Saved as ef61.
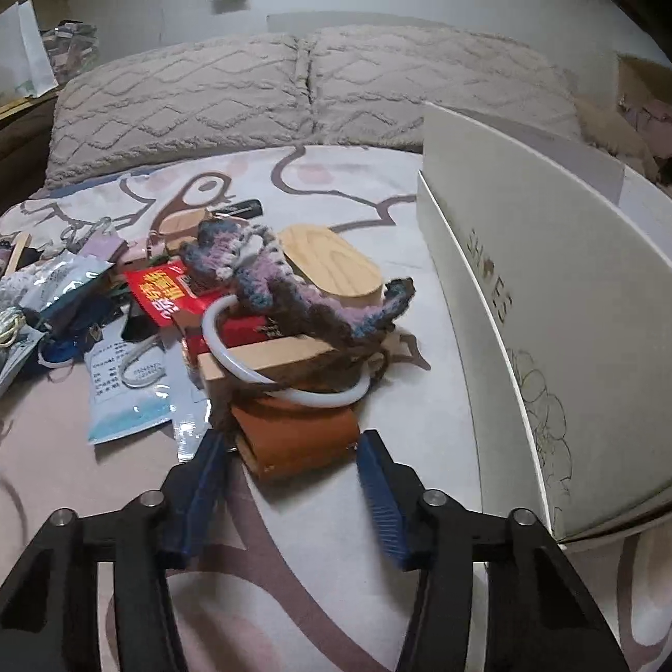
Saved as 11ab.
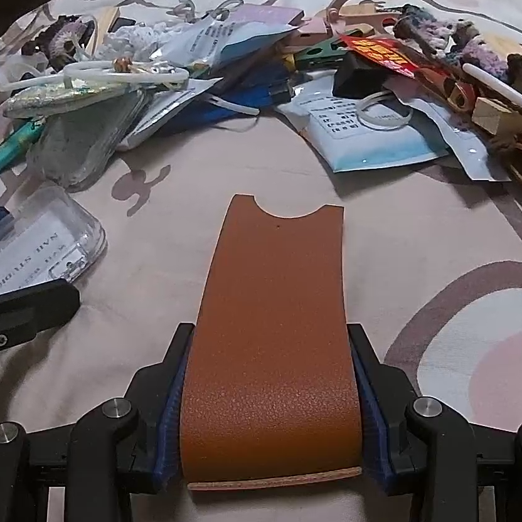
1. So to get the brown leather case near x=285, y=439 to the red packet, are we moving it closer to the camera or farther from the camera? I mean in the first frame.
farther
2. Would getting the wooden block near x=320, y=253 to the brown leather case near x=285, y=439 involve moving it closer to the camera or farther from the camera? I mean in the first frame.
closer
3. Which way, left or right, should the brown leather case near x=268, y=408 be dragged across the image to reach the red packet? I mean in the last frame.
right
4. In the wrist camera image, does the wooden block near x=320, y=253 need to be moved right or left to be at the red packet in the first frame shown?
left
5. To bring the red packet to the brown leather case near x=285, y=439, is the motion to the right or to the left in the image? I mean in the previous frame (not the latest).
right
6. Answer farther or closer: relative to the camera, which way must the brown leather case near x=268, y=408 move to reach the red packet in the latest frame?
farther
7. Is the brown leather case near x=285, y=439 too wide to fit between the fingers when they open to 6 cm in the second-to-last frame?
no
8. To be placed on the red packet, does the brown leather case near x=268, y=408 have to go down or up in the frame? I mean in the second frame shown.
up
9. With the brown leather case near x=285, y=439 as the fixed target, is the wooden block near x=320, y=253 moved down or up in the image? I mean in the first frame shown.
down
